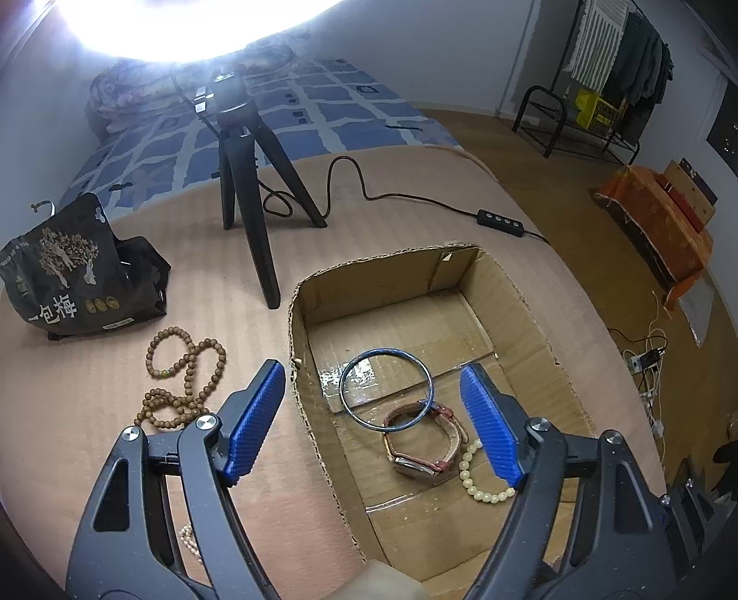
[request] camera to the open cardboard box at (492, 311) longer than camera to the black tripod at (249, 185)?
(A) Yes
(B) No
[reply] A
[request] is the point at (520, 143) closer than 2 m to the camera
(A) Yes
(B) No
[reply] A
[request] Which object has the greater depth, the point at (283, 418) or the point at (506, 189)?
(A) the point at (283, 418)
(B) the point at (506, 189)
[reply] B
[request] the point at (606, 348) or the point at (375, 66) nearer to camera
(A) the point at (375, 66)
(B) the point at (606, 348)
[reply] B
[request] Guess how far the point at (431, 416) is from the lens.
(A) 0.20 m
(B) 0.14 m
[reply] A
